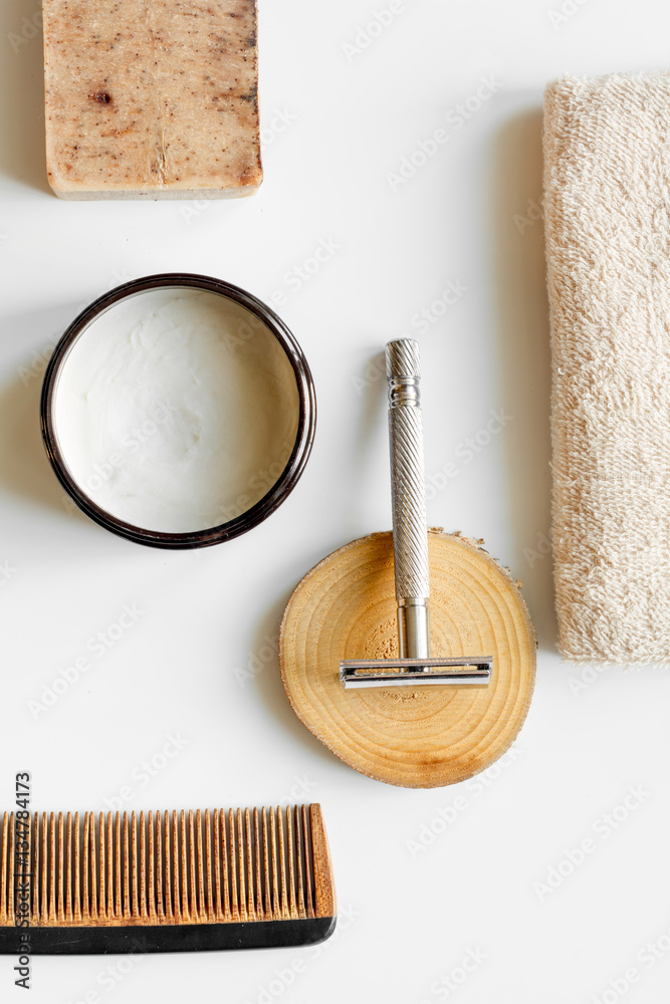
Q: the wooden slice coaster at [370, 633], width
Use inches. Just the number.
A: 2.9
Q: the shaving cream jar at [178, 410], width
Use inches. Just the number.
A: 3.0
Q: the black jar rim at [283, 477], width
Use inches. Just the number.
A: 2.9
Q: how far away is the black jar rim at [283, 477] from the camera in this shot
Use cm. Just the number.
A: 27.9
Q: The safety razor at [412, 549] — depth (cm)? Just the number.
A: 28.3
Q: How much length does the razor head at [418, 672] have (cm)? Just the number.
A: 4.0
